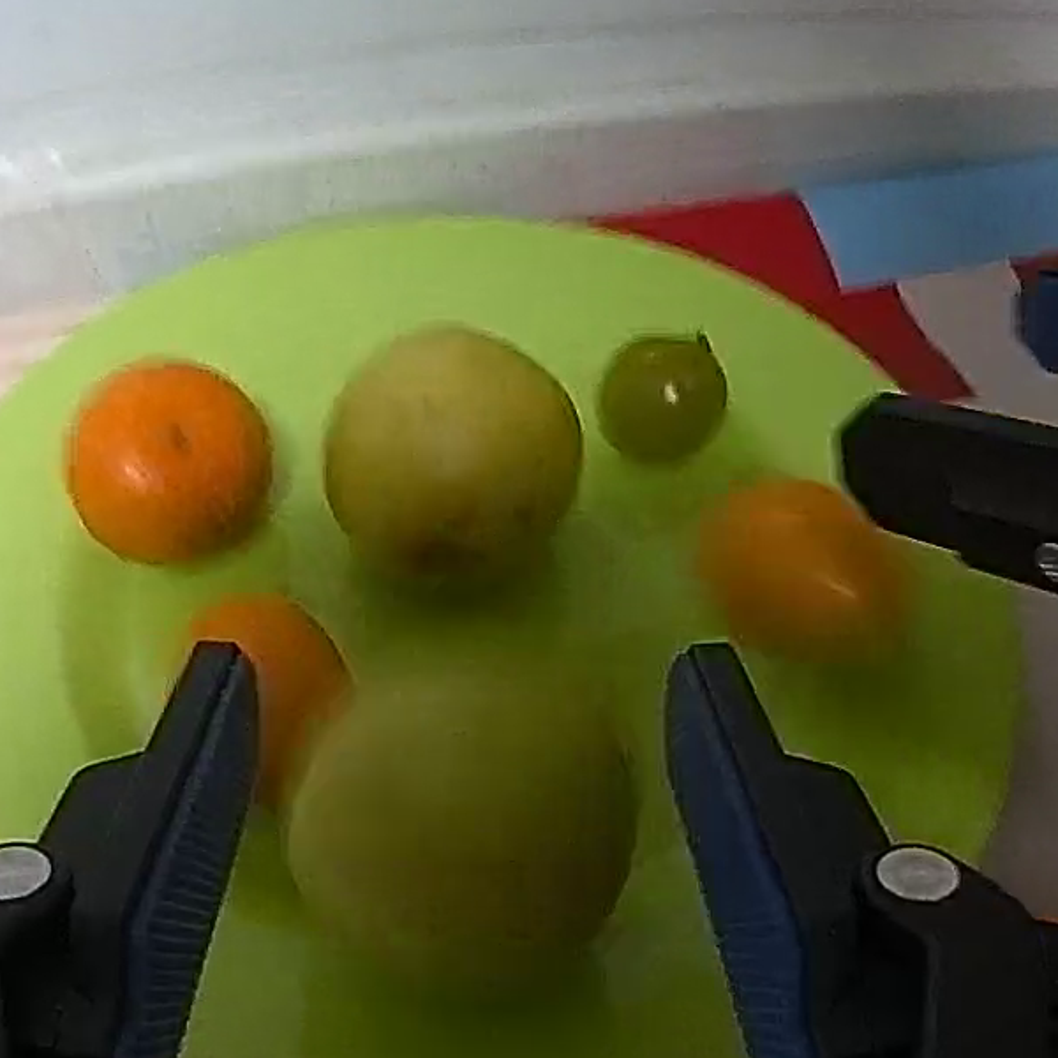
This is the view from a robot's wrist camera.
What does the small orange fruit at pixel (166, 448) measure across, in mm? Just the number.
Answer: 40
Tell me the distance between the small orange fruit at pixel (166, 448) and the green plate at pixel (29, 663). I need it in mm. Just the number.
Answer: 49
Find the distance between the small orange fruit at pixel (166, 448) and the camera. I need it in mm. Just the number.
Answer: 198
